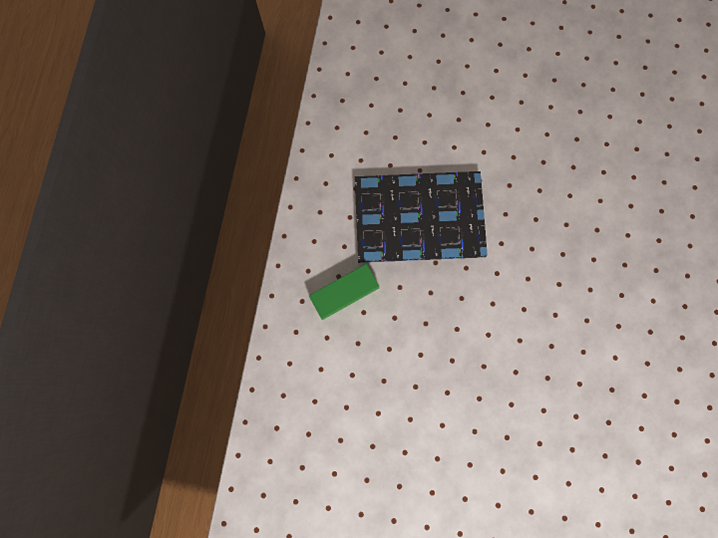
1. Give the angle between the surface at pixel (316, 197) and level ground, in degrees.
0
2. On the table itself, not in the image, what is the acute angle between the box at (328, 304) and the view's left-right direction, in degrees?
29
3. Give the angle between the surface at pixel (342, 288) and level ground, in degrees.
0
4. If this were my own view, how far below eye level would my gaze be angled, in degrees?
80
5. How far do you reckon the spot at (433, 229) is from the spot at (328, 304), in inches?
9
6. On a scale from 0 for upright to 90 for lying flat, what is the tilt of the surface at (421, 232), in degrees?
90
